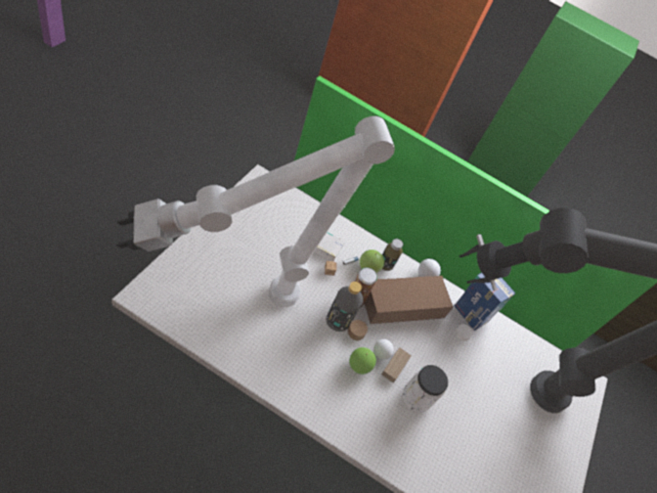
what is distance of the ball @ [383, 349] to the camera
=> The ball @ [383, 349] has a depth from the camera of 1.48m.
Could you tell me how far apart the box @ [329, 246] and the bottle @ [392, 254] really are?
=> The box @ [329, 246] and the bottle @ [392, 254] are 0.19m apart.
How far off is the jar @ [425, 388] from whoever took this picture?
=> The distance from the camera to the jar @ [425, 388] is 1.37m.
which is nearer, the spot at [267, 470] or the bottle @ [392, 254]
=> In this photo, of the spot at [267, 470] and the bottle @ [392, 254], the one closer to the camera is the bottle @ [392, 254].
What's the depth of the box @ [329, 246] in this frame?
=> The box @ [329, 246] sits 1.67m from the camera.
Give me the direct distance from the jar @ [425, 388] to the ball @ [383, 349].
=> The vector from the jar @ [425, 388] to the ball @ [383, 349] has a length of 0.17m.
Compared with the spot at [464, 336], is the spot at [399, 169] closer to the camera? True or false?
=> False.
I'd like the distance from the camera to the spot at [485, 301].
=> From the viewpoint of this photo, the spot at [485, 301] is 1.57m away.
